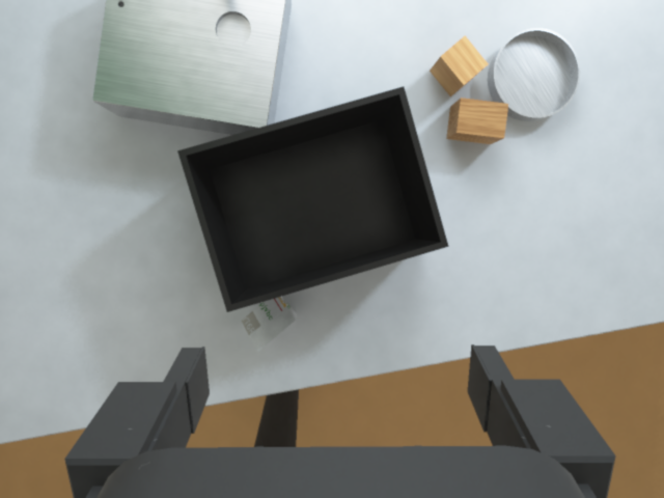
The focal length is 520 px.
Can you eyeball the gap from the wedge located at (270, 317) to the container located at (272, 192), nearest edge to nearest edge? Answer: 6 mm.
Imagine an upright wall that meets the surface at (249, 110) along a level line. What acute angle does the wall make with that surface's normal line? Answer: 0°.
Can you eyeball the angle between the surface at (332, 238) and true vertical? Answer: 90°.
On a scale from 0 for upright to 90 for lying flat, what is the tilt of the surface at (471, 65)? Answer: 90°.
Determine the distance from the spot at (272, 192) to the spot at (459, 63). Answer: 245 mm.
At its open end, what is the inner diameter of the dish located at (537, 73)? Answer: 95 mm.
